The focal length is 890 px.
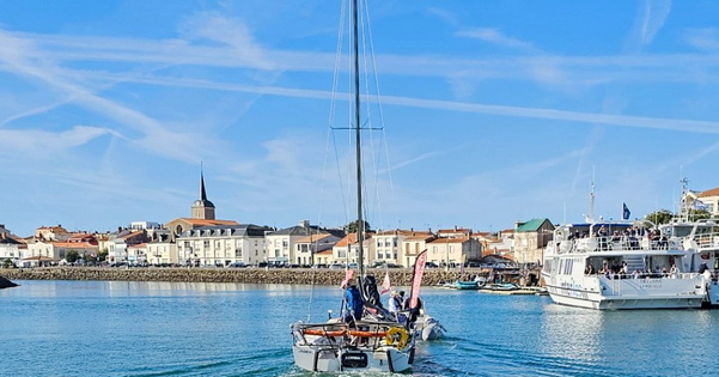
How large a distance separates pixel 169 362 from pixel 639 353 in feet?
64.0

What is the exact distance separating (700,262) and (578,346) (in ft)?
79.1

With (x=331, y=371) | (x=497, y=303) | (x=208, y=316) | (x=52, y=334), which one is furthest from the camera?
(x=497, y=303)

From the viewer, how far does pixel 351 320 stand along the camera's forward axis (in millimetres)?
30481

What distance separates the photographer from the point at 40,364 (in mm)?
36793

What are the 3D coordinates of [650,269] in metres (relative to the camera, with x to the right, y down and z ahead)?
(19.62, 5.49, 59.86)

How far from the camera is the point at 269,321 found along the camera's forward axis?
187 feet

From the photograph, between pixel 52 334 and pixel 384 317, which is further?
pixel 52 334

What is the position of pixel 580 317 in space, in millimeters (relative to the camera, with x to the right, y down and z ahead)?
(13551, 7910, 54397)

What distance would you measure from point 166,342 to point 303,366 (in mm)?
16660

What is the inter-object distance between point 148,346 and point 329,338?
16.8 meters

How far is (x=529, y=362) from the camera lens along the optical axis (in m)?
34.7

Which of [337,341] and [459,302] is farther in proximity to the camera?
[459,302]

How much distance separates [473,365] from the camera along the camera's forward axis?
111 feet

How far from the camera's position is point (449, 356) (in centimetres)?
3664

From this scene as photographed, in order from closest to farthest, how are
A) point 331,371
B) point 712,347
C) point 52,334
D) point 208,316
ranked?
point 331,371, point 712,347, point 52,334, point 208,316

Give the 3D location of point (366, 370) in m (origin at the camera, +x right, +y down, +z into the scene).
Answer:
(0.23, 5.84, 28.64)

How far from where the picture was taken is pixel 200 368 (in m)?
33.9

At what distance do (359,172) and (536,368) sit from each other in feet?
32.1

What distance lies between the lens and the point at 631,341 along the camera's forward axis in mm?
41463

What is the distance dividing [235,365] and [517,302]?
150 feet

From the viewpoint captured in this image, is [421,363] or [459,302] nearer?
[421,363]

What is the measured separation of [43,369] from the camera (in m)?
35.2
